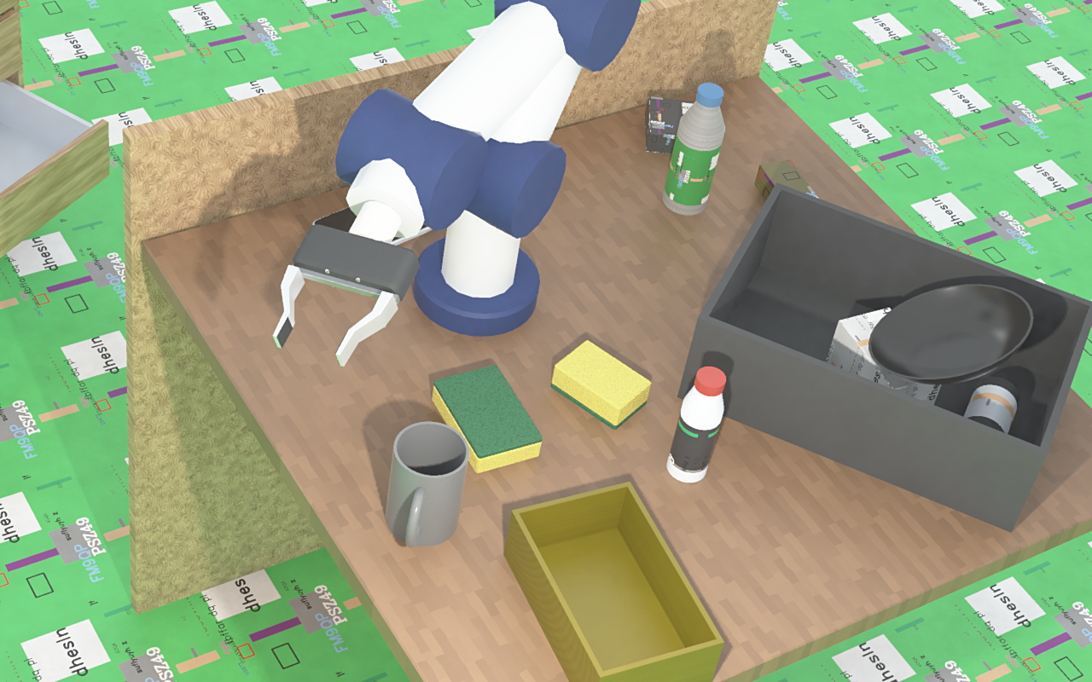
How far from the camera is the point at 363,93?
7.376ft

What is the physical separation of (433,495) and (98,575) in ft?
3.224

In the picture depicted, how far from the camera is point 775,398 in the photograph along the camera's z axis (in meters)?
2.090

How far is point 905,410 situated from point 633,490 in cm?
30.2

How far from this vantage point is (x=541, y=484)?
2.030 meters

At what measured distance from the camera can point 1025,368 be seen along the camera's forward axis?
2252 mm

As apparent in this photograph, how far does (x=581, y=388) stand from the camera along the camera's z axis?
2098 mm

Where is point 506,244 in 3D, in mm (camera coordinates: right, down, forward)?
(-43, -104, 2123)

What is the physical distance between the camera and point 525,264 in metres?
2.216

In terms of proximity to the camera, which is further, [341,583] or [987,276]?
[341,583]

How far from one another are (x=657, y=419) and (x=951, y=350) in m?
0.323

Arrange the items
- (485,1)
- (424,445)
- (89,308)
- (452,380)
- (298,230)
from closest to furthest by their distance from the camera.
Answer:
1. (424,445)
2. (452,380)
3. (298,230)
4. (89,308)
5. (485,1)

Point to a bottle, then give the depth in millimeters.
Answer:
(695, 153), 2304 millimeters

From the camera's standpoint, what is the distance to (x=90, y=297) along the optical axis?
3.103m

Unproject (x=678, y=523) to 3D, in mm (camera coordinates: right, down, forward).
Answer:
(135, 187, 2017)

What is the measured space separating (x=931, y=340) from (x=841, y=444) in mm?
160

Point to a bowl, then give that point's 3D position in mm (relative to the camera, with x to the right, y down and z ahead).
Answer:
(951, 333), at (439, -8, 2141)

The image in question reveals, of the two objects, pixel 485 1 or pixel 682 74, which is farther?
pixel 485 1

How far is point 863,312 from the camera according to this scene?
7.493 feet
